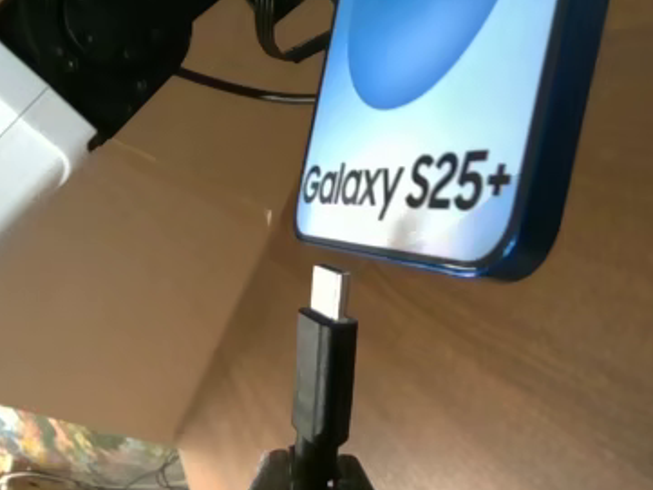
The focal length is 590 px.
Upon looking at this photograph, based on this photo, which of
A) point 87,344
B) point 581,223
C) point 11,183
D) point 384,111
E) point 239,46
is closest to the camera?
point 384,111

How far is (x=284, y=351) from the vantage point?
27.76 inches

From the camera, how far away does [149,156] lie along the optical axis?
78.3cm

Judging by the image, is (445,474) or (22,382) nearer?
(445,474)

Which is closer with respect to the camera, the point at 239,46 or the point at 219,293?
the point at 239,46

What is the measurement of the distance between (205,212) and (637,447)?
25.08 inches

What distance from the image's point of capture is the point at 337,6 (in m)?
0.14

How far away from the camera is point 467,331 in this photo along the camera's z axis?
463mm

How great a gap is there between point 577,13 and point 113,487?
111.80 inches

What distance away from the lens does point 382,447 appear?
49.5 cm

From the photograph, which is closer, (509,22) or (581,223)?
(509,22)

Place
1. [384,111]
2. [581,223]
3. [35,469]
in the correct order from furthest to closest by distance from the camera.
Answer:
[35,469] → [581,223] → [384,111]

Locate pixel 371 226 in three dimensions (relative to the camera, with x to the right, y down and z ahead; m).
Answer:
(0.008, -0.003, 0.108)

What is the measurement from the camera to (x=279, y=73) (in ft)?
2.61

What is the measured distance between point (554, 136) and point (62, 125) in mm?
198

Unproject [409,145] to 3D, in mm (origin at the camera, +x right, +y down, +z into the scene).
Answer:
(14, -17, 102)

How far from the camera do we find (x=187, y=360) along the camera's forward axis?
0.88 metres

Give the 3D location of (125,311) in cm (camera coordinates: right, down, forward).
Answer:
(-28.6, 9.5, 83.1)

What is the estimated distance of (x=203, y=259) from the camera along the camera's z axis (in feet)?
2.79

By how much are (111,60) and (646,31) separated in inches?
15.29

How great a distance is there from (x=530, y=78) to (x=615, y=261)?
0.34 meters

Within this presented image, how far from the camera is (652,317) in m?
0.34

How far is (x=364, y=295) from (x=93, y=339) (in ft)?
1.43
